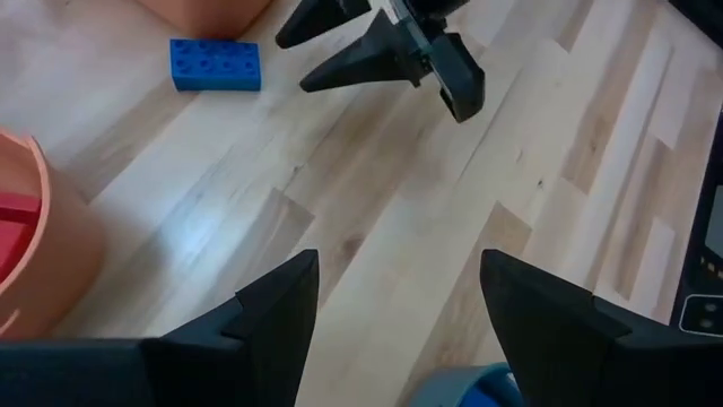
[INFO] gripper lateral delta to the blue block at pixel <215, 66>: 0.125 meters left
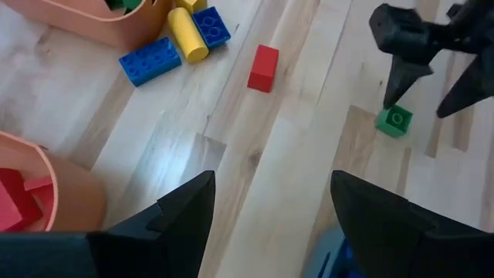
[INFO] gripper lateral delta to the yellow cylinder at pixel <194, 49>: 0.075 meters left
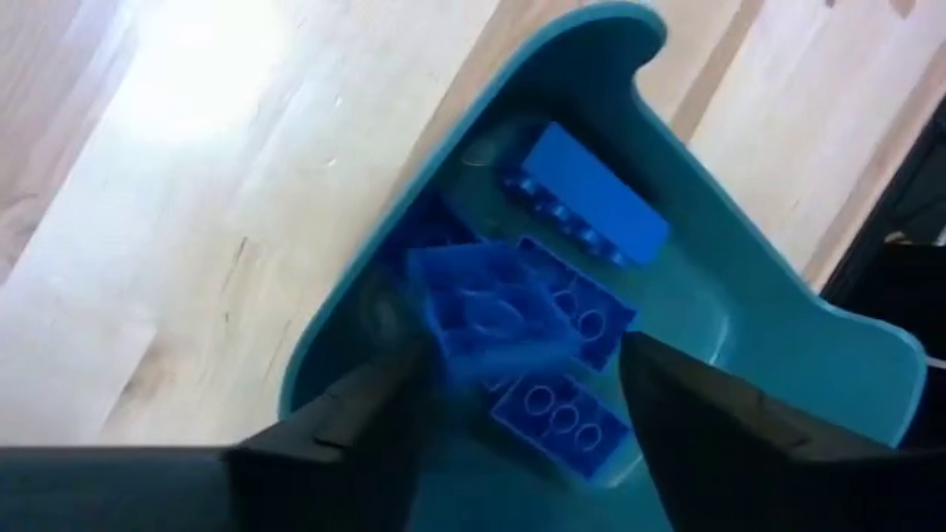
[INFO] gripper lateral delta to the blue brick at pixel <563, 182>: 0.019 meters right
